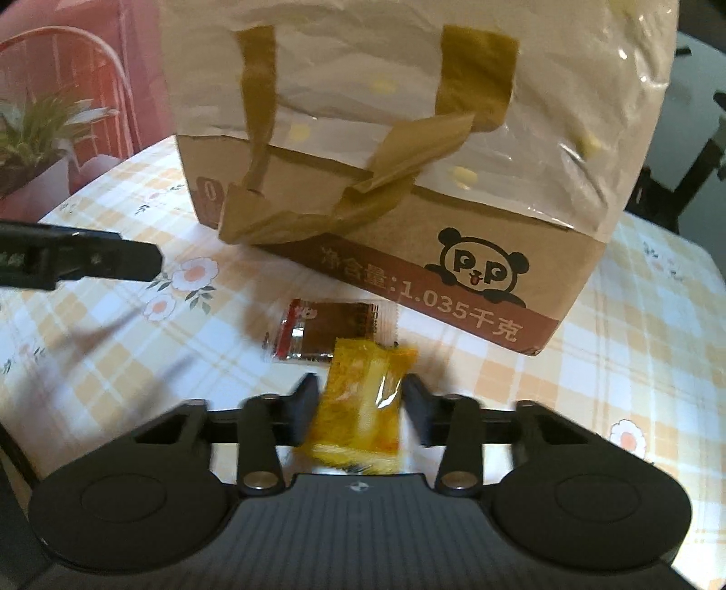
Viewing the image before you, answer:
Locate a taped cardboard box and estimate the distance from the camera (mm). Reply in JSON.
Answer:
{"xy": [453, 253], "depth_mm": 161}

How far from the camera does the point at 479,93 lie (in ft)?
0.339

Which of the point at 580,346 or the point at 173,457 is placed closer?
the point at 173,457

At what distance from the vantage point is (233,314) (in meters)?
0.202

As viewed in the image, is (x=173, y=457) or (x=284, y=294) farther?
(x=284, y=294)

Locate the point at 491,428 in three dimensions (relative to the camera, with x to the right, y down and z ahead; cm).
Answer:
(3.6, 3.6, 8.3)

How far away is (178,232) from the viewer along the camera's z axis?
0.268 meters

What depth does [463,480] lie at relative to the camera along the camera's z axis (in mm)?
56

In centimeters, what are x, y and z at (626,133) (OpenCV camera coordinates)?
(9.5, -5.9, 8.1)

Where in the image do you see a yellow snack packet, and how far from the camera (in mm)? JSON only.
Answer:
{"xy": [363, 403], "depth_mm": 131}

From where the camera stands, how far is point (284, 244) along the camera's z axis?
0.746 ft

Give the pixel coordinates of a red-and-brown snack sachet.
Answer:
[327, 333]

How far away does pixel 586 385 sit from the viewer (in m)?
0.161

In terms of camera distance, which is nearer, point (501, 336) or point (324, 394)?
point (324, 394)

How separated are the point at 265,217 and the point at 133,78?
0.547 m

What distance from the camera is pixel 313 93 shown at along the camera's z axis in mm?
136

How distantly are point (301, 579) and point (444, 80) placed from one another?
0.484 feet

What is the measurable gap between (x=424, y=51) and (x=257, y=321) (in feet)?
0.554

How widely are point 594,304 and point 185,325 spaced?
0.936ft

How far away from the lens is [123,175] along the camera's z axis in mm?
379
